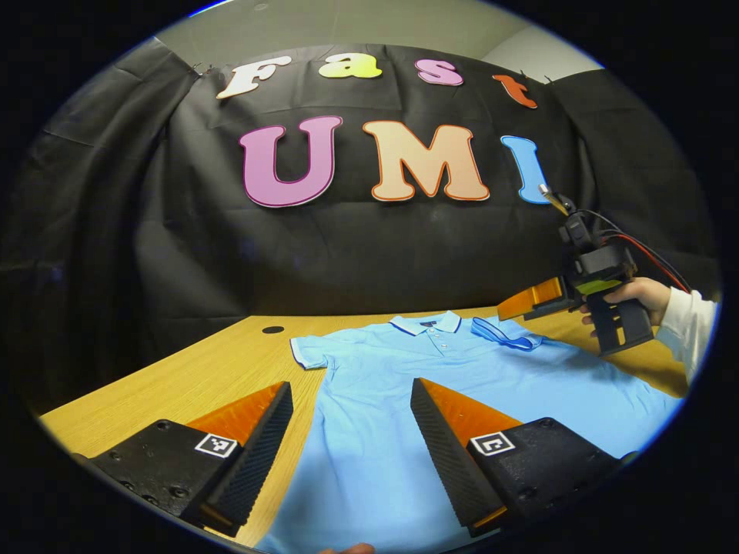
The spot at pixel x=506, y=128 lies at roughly 590 mm from the camera.
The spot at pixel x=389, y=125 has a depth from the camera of 589 mm.
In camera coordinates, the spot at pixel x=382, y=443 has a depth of 169 mm.
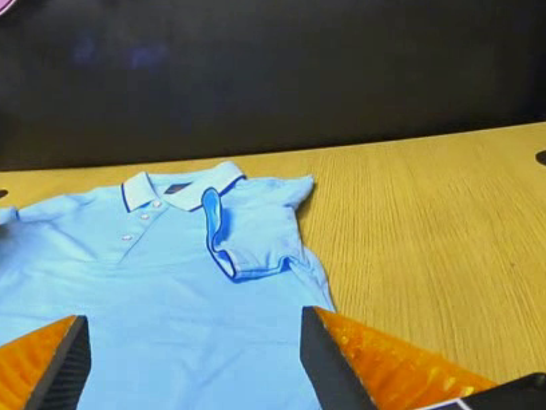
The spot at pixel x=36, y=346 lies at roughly 115 mm from the camera.
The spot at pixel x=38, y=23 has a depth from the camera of 555 mm.
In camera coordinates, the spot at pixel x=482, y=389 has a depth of 97 mm.
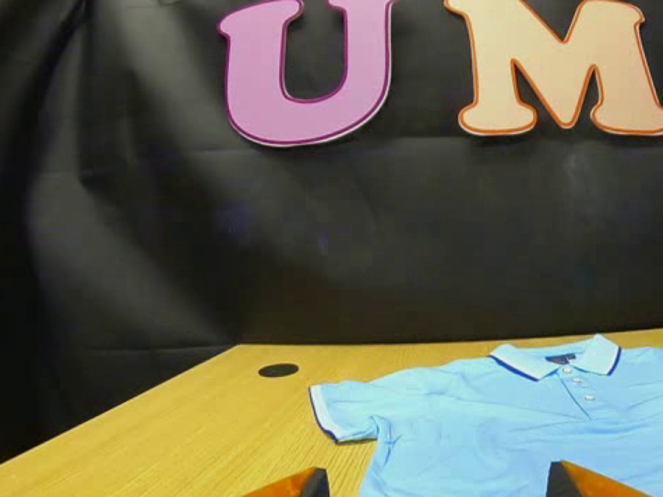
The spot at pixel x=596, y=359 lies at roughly 430 mm from the camera.
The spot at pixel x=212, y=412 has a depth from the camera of 435 mm.
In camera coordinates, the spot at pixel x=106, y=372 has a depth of 712 mm.
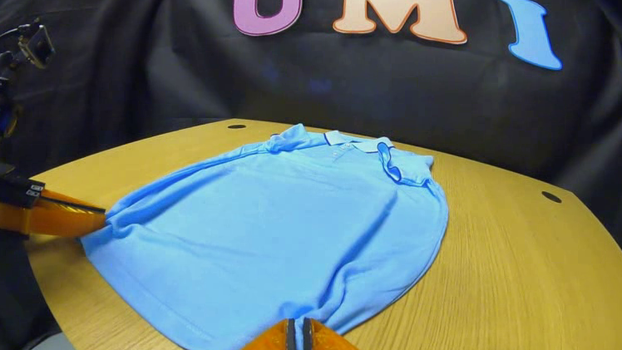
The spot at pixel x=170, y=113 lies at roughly 913 mm from the camera.
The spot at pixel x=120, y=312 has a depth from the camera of 127 mm.
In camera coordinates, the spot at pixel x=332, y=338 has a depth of 106 mm.
